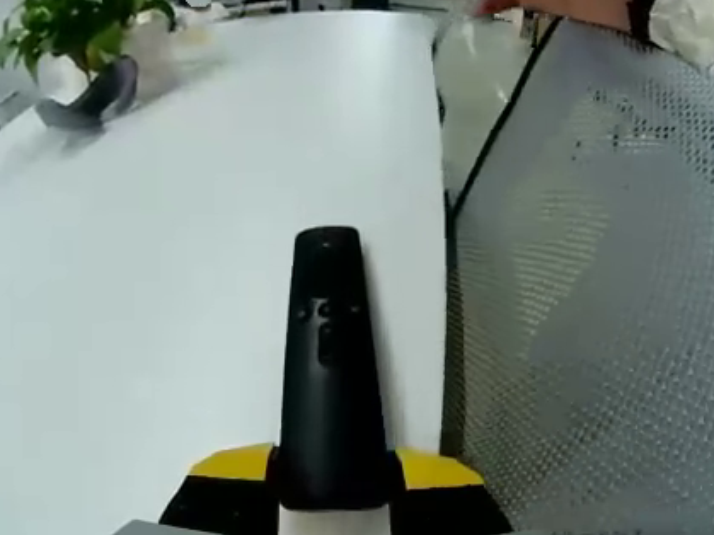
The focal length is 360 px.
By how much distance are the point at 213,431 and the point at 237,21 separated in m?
1.427

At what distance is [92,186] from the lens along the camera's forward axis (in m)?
0.281

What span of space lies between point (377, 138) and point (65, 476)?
0.342 m

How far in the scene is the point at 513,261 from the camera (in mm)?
175

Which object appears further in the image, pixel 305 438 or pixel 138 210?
pixel 138 210

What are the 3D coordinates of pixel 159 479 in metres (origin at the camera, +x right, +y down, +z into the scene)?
(-0.085, 0.093, 0.120)

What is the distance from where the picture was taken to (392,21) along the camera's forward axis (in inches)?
35.22

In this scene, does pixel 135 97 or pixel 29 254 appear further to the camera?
pixel 135 97

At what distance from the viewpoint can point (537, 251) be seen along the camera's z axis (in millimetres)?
160

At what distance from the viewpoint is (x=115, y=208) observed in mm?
253

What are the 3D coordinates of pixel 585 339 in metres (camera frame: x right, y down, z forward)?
(0.092, 0.029, 0.121)

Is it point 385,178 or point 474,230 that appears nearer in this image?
point 474,230

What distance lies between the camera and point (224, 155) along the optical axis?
0.300m

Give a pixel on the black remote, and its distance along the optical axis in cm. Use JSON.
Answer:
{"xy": [326, 367], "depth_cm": 13.0}

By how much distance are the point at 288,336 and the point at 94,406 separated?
0.114 metres

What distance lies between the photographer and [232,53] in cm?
61.9

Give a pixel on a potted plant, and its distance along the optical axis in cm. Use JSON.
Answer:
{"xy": [87, 9], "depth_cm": 30.6}

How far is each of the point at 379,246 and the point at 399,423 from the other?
0.109m

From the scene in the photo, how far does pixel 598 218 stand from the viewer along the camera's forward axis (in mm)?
128
